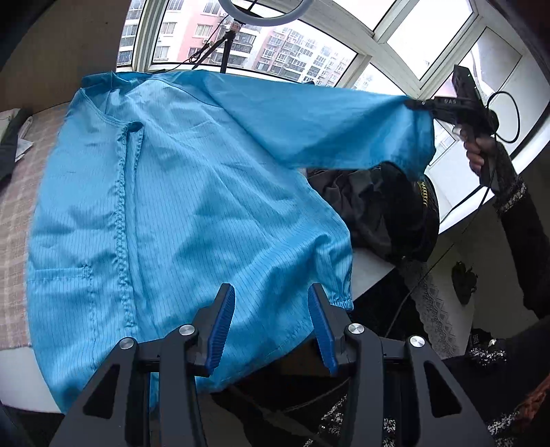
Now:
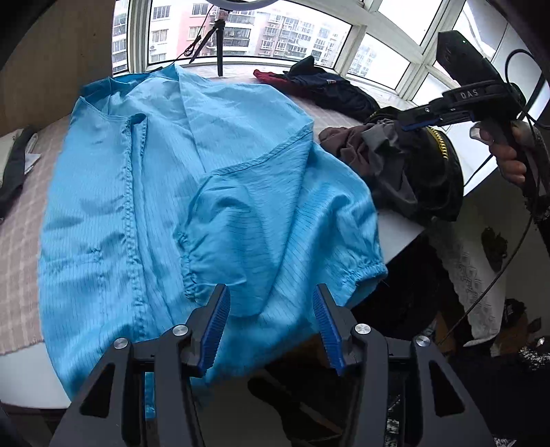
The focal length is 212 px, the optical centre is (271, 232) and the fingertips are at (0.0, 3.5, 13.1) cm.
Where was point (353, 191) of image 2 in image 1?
[333, 231]
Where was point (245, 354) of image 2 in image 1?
[222, 370]
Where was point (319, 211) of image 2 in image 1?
[299, 248]
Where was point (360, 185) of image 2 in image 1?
[340, 226]
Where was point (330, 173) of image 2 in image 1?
[313, 212]
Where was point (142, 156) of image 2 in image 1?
[136, 170]
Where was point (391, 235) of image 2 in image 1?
[362, 272]
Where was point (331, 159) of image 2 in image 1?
[316, 197]
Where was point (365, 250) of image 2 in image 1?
[335, 288]
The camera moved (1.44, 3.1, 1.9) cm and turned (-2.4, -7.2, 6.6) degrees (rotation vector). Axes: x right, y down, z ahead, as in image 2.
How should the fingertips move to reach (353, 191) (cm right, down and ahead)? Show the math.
Same point in image 1: (333, 231)
Lens distortion: too large to triangulate
Depth by eye ≈ 27.7 cm
Right of the camera ≈ 11.4 cm
Down from the camera ≈ -5.7 cm
From the fingertips = (right, down, depth) - fingertips = (11.4, -5.7, 27.7) - (0.0, 3.5, 13.1) = (11.4, -9.2, 14.6) cm
If I closed now, would that point be between the fingertips? no
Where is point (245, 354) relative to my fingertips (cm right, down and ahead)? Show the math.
Same point in image 1: (222, 370)
Lens distortion: too large to triangulate
Depth by eye ≈ 16.9 cm
Right of the camera ≈ -2.4 cm
Down from the camera ≈ 11.1 cm
From the fingertips = (right, down, depth) - fingertips = (-2.4, 11.1, 16.9) - (0.0, 3.5, 13.1) = (-2.4, 7.6, 3.8) cm
If I closed now, would that point be between the fingertips? no
